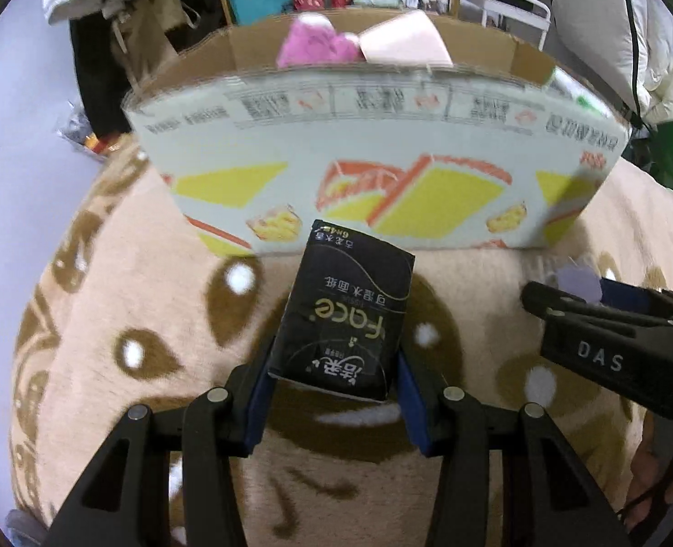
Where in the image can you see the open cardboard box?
(384,162)

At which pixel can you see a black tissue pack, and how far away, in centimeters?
(345, 317), 9.9 centimeters

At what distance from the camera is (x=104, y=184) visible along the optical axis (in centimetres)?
27.5

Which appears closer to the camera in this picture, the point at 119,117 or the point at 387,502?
the point at 387,502

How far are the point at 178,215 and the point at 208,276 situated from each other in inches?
2.83

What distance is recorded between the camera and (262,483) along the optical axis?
4.68 inches

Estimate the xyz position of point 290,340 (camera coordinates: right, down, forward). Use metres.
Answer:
(-0.015, 0.022, 0.092)

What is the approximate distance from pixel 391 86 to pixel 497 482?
0.670 ft

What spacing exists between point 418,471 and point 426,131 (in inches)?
6.73

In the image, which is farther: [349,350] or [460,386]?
[460,386]

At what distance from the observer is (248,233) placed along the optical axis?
16.3 cm

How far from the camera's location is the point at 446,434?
6.3cm

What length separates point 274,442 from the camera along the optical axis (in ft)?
0.427

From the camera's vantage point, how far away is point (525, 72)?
169 millimetres

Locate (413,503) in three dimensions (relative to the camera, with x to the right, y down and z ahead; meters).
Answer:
(0.043, 0.127, 0.111)

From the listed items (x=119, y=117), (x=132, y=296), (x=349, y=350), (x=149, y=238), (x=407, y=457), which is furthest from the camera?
(x=119, y=117)

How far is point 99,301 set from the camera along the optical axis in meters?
0.174

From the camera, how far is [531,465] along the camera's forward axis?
0.143ft

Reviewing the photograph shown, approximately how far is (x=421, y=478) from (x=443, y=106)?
0.184 metres
